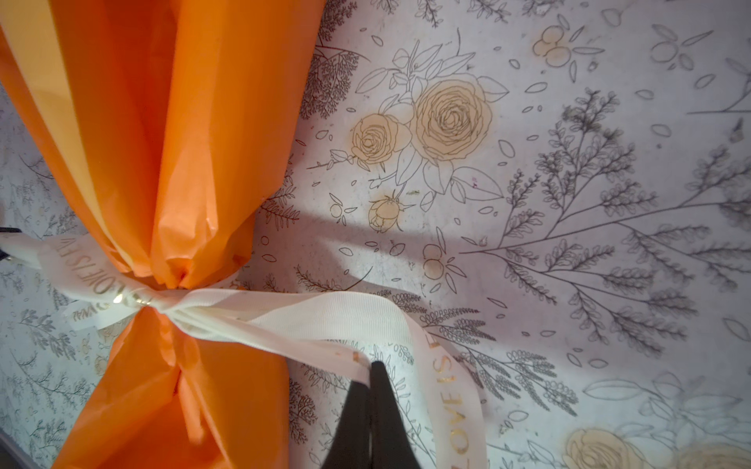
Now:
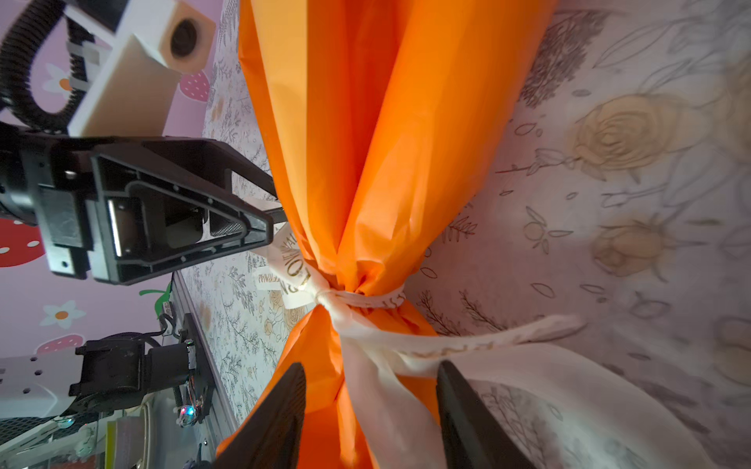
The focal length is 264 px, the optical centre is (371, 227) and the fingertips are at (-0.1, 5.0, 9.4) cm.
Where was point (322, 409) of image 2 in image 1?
[164, 407]
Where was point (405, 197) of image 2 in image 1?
[202, 198]
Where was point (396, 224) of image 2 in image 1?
[200, 221]
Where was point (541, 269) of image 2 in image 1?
[343, 237]
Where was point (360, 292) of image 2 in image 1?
[183, 287]
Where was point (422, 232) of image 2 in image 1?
[221, 225]
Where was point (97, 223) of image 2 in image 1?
out of view
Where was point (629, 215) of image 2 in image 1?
[382, 192]
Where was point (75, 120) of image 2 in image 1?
out of view
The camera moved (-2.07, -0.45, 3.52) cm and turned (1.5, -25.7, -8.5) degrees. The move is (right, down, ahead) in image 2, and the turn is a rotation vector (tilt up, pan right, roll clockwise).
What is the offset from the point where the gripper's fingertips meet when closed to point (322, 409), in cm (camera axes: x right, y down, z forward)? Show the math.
Match in image 1: (164, 407)
Lens distortion: small
Without the rotation = (164, 407) rotated by (-1.5, 25.7, 8.5) degrees = (293, 359)
Shift in y = 359 - 409 = -50 px
Pixels from centre = 359 - 227 = 132 px
Depth = (focal length * move down - pixels from centre * move ahead) / shift = (264 * (-0.45) - 132 * 3.52) / (-50) = (-118.8 - 464.64) / (-50) = -583.44 / (-50) = 11.7 cm
Right of the camera ~ -2.1 cm
Down from the camera ~ 7.6 cm
Offset = (right, down, depth) - fingertips = (-2.1, 7.6, 11.7) - (-0.1, 5.0, 9.4) = (-2.0, 2.6, 2.3) cm
Between the fingers? no
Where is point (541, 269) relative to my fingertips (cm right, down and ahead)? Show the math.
Match in image 1: (343, 237)
Lens distortion: small
Without the rotation = (343, 237) rotated by (-1.5, 25.7, 8.5) degrees = (463, 250)
Shift in x = 463 - 541 = -78 px
Pixels from centre = 463 - 371 = 92 px
Depth = (focal length * move right - pixels from centre * move ahead) / shift = (264 * (-2.07) - 92 * 3.52) / (-78) = (-546.48 - 323.84) / (-78) = -870.32 / (-78) = 11.2 cm
Right of the camera = (x - centre x) * depth / focal length = (541 - 371) * 11.2 / 264 = 7.2 cm
Down from the camera = (y - centre y) * depth / focal length = (269 - 227) * 11.2 / 264 = 1.8 cm
Offset = (right, down, depth) - fingertips = (7.2, 1.8, 11.2) - (-0.1, 5.0, 9.4) = (7.3, -3.2, 1.8) cm
Between the fingers? no
